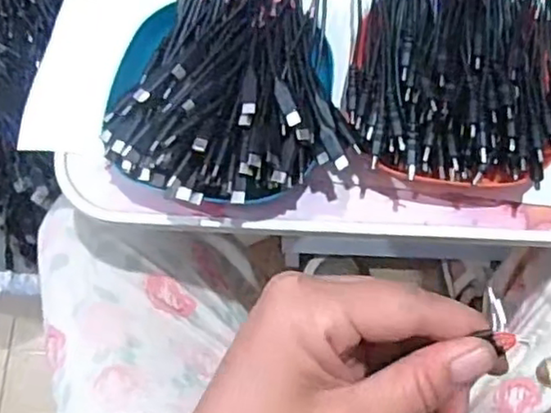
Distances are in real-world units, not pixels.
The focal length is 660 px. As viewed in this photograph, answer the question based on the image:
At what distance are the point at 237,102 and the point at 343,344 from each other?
21.1 cm

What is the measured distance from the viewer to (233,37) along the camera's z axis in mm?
413

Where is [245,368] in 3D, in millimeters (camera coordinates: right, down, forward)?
(-9, 53, 221)

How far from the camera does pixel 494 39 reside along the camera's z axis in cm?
39.2

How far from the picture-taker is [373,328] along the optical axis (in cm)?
22.1

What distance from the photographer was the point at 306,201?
0.425 meters

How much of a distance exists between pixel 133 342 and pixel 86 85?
0.191m

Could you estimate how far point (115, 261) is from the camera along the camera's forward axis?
20.70 inches

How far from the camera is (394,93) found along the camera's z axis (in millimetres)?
392

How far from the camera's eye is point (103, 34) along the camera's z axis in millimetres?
488

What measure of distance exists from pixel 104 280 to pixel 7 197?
37.6 centimetres

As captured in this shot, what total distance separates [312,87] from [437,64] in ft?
0.255

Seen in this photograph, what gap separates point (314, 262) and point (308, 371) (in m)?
0.696

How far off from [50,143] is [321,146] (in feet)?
0.617

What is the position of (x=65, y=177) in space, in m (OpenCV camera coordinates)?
(-0.134, -0.019, 0.446)

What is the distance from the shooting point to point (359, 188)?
1.389 feet

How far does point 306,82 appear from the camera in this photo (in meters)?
0.402

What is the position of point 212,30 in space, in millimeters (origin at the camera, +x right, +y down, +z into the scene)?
(-37, -110, 415)
